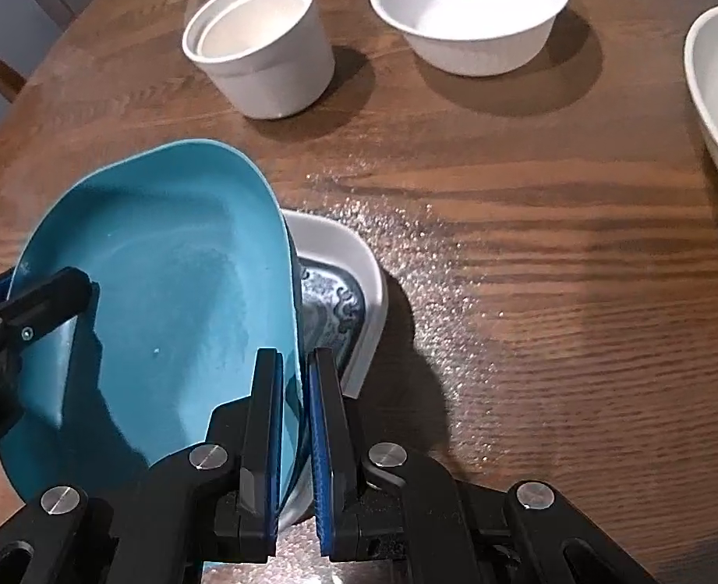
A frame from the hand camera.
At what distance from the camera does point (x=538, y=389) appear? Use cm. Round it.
About 18cm.
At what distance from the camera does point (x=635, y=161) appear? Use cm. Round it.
About 21cm.
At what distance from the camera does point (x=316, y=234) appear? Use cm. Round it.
About 21cm.
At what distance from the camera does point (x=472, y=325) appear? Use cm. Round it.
About 20cm.
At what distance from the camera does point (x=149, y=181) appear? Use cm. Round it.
About 16cm.
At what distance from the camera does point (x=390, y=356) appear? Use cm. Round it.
About 21cm.
